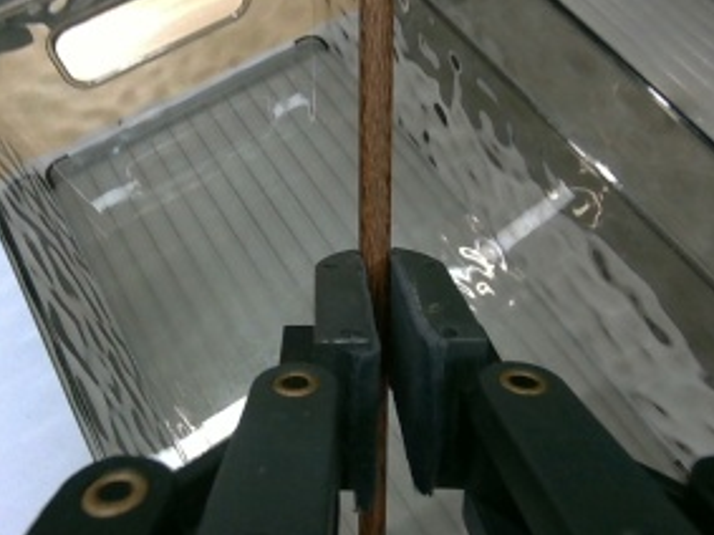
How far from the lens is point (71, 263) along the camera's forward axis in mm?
199

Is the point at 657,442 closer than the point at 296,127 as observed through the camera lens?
Yes

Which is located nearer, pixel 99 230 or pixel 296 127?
pixel 99 230

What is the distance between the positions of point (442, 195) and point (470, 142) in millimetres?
36

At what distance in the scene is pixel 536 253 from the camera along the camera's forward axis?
0.680 ft

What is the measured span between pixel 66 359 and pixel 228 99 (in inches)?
6.23

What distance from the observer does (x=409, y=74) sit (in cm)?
21.7

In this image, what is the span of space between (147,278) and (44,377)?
0.05m

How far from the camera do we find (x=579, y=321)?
0.21 meters

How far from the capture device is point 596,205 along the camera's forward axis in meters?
0.16

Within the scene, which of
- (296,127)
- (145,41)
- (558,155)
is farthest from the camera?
(296,127)

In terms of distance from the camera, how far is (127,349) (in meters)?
0.21

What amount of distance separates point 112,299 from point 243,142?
0.295ft

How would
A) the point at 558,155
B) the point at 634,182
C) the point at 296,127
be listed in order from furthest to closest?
the point at 296,127 > the point at 634,182 > the point at 558,155

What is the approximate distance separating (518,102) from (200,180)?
0.14m

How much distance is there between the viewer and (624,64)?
0.17m

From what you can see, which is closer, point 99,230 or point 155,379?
point 155,379

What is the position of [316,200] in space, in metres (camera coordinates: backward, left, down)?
(-0.236, 0.018, -0.029)

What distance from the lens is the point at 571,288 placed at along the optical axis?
200 mm

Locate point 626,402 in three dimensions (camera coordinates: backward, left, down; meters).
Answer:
(-0.206, -0.099, 0.049)

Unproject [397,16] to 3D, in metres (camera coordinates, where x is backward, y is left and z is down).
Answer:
(-0.202, -0.015, -0.094)

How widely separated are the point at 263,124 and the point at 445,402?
0.20 metres

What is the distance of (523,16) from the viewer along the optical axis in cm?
19.6
